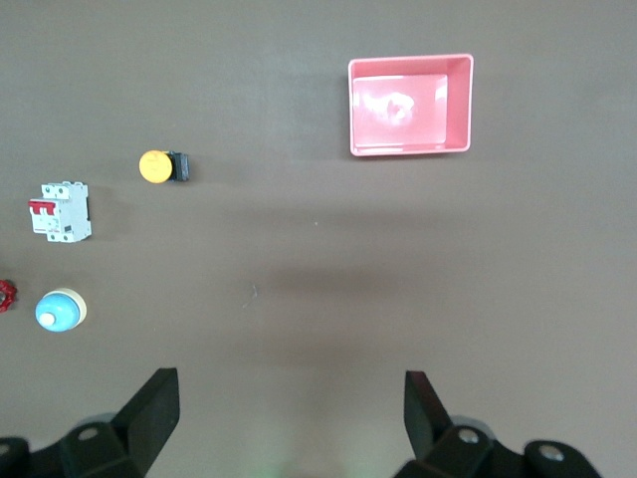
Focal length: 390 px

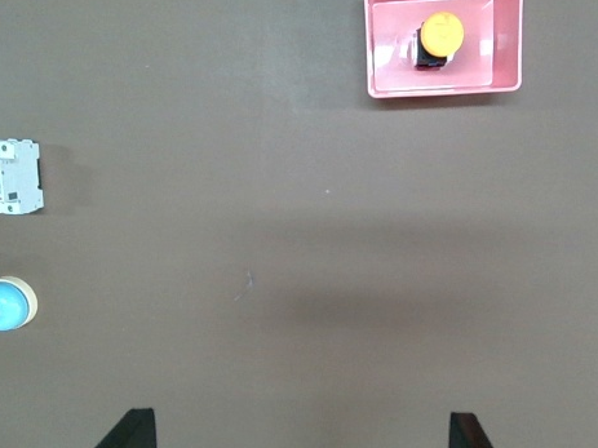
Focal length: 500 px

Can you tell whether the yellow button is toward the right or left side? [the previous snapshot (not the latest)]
left

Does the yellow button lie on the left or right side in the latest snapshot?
right

